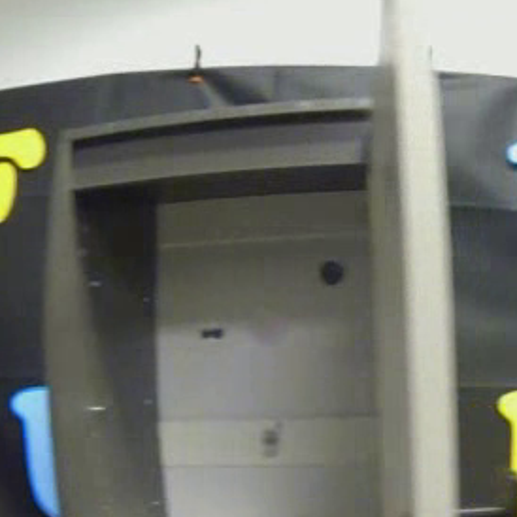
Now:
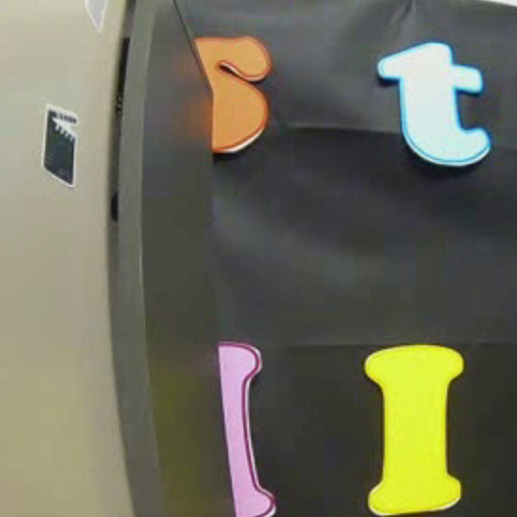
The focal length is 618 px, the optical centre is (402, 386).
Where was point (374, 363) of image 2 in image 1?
[506, 402]
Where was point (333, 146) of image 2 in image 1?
[473, 221]
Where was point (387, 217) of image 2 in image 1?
out of view
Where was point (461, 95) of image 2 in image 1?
out of view
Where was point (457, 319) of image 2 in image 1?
out of view
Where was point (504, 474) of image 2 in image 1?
out of view
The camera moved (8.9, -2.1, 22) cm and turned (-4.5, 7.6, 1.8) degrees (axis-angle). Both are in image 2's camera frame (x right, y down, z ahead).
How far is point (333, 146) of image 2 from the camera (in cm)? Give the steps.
Match in image 1: (473, 221)
Lens distortion: too large to triangulate
Estimated depth ≈ 93.3 cm
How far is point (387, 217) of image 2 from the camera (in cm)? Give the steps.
Match in image 1: out of view, so can't triangulate
Estimated depth ≈ 97.5 cm
